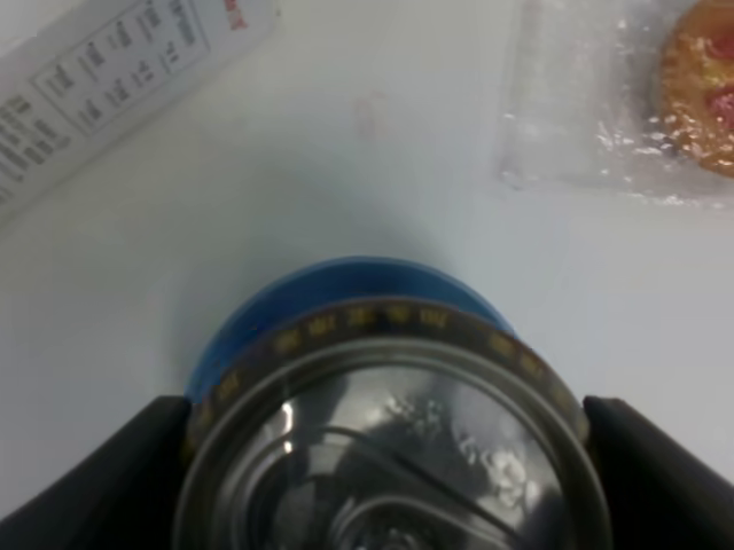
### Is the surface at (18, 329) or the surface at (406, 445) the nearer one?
the surface at (406, 445)

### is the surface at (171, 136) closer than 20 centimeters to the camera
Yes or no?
no

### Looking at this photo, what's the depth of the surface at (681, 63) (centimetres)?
~25.8 centimeters

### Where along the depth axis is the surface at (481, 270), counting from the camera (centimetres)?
~27.3 centimeters

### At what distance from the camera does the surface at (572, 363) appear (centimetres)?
~27.2 centimeters

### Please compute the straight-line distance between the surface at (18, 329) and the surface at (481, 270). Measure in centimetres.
~17.5 centimeters

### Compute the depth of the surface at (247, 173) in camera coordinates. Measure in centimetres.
~26.9 centimeters

